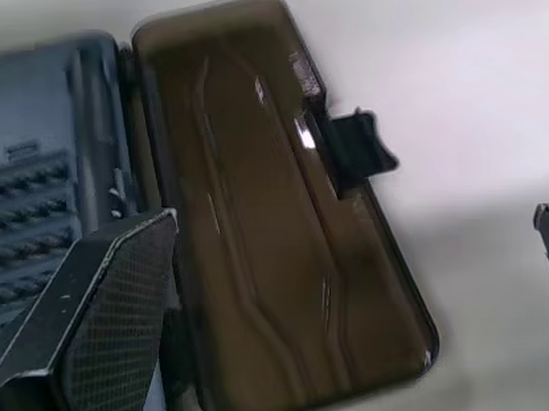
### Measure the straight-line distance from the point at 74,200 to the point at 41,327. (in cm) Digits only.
15.4

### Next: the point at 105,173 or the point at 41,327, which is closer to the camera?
point at 41,327

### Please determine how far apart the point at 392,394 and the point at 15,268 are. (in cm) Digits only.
14.3

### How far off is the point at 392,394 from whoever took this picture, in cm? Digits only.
17.3

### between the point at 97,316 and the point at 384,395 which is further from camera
point at 384,395

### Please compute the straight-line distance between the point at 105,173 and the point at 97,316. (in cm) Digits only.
15.4

